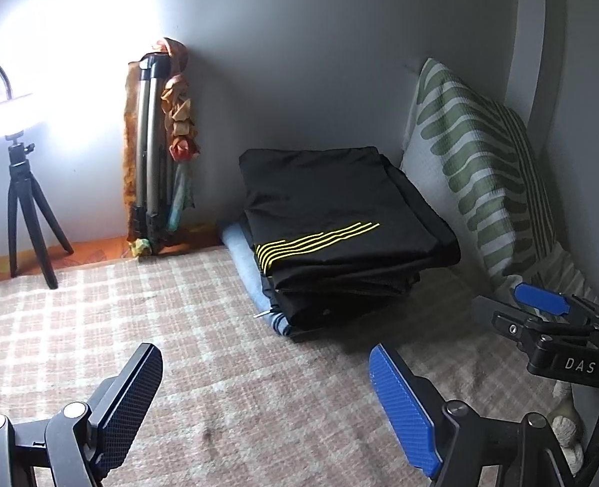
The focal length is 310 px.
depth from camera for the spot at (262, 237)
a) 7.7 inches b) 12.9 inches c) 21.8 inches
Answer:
b
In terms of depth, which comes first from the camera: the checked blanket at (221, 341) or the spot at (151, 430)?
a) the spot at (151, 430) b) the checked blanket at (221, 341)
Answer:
a
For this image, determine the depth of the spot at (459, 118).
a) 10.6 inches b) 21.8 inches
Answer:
b
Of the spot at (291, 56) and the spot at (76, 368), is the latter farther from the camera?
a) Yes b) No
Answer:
b
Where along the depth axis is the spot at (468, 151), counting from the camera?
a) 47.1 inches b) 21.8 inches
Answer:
b
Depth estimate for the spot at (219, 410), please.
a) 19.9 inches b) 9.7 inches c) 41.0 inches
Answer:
b
